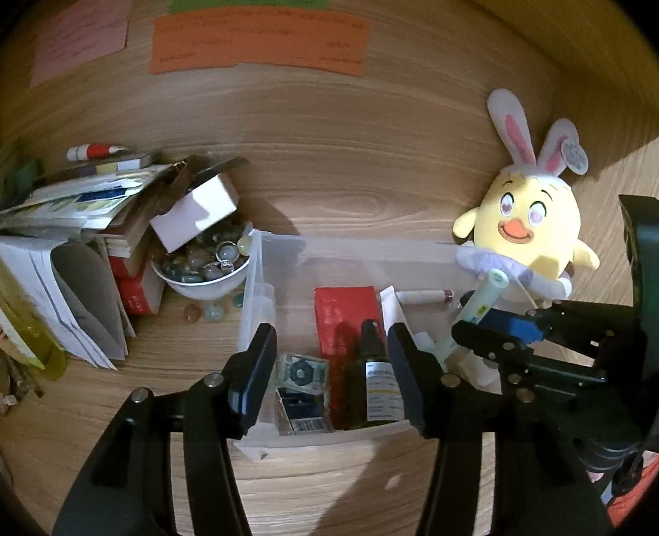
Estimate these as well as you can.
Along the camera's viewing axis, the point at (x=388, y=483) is 0.14 meters out.
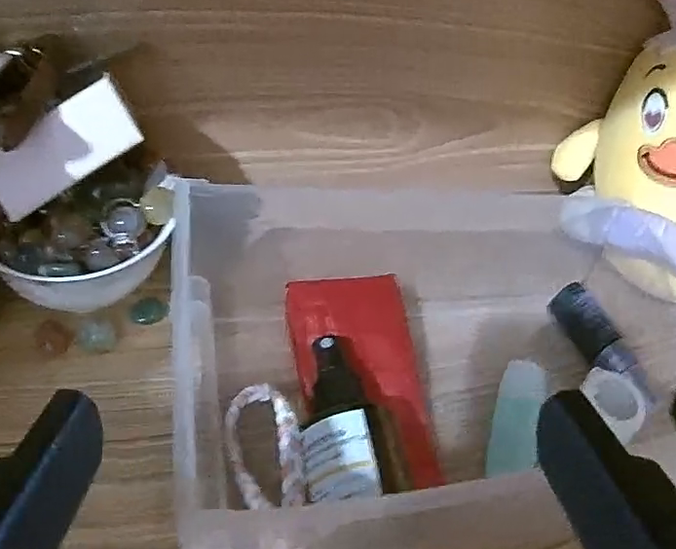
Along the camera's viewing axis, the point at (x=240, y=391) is 0.28 meters out.
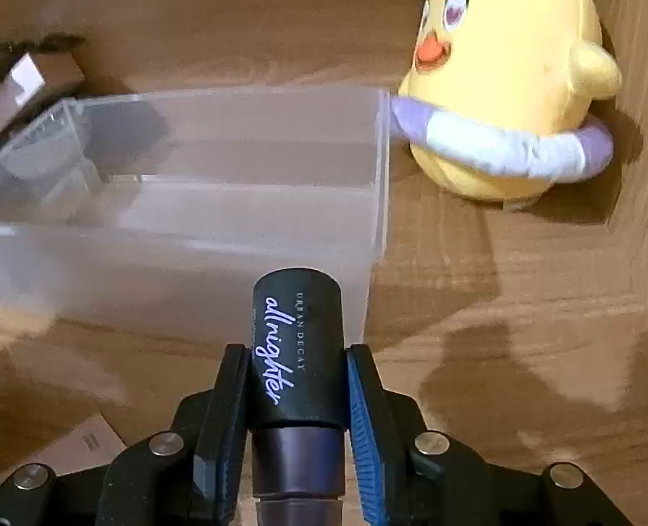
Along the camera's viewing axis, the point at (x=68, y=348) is 0.22 meters out.
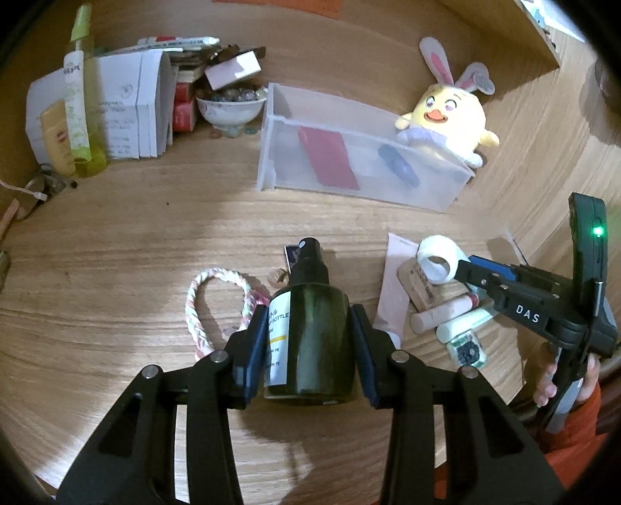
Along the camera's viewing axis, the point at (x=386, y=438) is 0.11 meters out.
